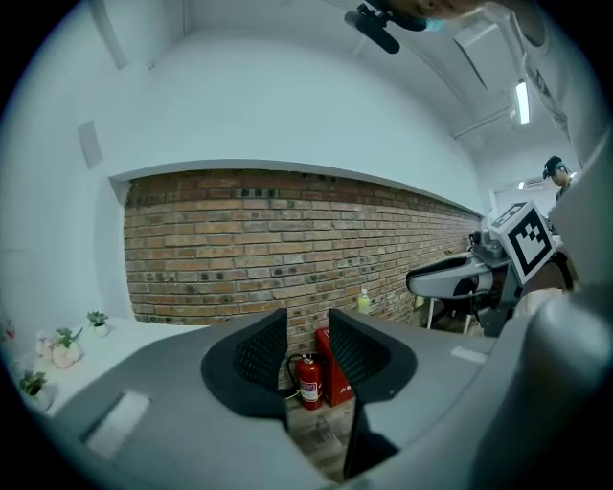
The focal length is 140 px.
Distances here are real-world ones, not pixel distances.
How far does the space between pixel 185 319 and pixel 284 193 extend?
83.4 cm

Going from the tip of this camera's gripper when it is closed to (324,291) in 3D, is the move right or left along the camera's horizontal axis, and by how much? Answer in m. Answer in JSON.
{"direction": "right", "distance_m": 0.082}

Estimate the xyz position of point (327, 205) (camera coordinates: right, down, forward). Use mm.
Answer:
(107, -212, 817)

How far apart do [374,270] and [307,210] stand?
605 mm

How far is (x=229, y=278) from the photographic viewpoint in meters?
0.636

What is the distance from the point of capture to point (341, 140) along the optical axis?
0.700 meters

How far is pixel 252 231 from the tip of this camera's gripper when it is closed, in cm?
64.7

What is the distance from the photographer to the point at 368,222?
36.04 inches

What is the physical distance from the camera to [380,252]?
94.8 centimetres

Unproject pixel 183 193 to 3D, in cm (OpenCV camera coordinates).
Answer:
(-62.0, -24.0, 56.7)

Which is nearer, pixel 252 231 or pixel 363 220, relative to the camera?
pixel 252 231

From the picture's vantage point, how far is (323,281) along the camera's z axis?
2.615 ft

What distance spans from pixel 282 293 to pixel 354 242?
52.3cm

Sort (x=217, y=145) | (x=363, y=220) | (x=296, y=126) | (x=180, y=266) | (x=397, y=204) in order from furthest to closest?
(x=397, y=204), (x=363, y=220), (x=296, y=126), (x=180, y=266), (x=217, y=145)

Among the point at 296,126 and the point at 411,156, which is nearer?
the point at 296,126

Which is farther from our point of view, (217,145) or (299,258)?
(299,258)

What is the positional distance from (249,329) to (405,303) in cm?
140.5

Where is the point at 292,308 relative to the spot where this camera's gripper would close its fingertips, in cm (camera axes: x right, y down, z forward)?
(-9.3, 30.6, 62.5)

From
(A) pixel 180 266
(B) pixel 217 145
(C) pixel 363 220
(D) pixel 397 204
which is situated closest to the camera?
(B) pixel 217 145

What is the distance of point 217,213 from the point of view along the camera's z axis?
0.628 m

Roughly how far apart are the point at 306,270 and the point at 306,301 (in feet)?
0.584

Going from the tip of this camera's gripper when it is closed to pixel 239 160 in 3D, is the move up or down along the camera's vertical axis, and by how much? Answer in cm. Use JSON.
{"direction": "up", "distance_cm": 40.7}

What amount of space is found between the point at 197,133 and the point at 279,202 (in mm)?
517

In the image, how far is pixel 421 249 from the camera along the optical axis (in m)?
1.146

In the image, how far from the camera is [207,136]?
0.477 m

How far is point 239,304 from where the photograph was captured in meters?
0.647

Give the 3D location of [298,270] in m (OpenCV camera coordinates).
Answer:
(-0.053, 0.150, 0.752)
